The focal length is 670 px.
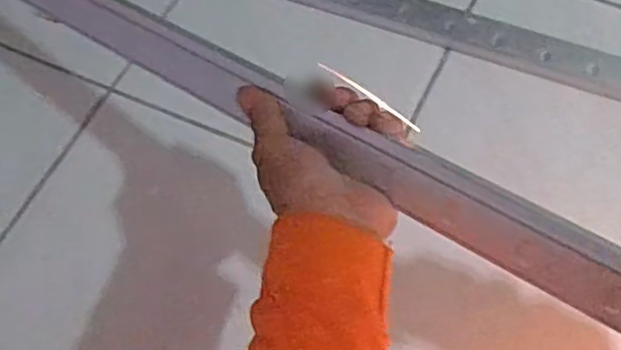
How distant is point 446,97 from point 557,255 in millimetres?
330

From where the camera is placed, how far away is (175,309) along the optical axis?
2.118 ft

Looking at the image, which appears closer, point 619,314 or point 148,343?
point 619,314

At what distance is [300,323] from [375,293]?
4.9cm

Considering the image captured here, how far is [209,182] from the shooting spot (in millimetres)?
681

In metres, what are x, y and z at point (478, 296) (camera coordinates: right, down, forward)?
(0.143, 0.104, 0.555)

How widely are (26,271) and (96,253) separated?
0.187ft

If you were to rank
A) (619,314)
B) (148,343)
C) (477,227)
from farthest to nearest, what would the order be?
(148,343), (477,227), (619,314)

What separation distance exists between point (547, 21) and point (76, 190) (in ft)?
1.605

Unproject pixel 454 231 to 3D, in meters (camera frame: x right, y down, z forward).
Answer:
(0.086, 0.034, 0.389)

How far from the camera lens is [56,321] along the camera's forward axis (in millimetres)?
633

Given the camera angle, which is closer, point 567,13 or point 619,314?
point 619,314

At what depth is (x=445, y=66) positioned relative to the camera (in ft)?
2.185

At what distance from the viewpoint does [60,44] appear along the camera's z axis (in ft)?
2.435

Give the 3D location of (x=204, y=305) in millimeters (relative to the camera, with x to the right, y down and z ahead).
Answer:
(-94, 121, 652)

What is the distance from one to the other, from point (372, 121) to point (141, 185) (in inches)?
12.91

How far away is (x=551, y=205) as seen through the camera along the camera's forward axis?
1.943ft

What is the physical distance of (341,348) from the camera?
346 millimetres

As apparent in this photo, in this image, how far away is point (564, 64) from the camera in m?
0.619

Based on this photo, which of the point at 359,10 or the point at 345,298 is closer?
the point at 345,298

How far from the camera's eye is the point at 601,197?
588mm

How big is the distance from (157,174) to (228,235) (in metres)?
0.088

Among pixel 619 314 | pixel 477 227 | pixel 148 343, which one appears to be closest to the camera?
pixel 619 314
